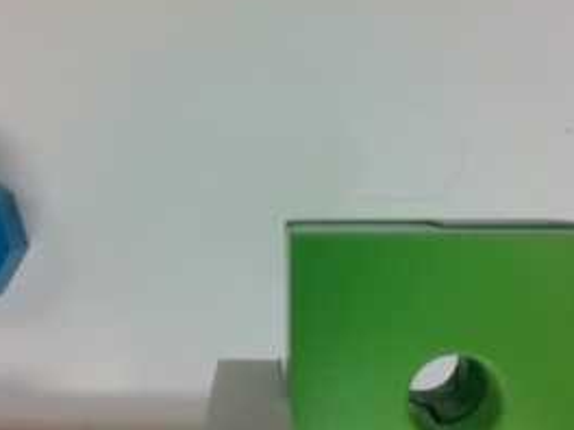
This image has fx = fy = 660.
If I'm looking through this camera, how far away is the surface at (x=133, y=155), in centimeters? No need to be exact.
Answer:
35 cm.
Please verify whether the lens is less than 15 cm from the surface at (x=357, y=24).
Answer:
Nope.
What's the depth of the surface at (x=372, y=118) in this frame, in centimeters? No need to be exact.
Answer:
35 cm.
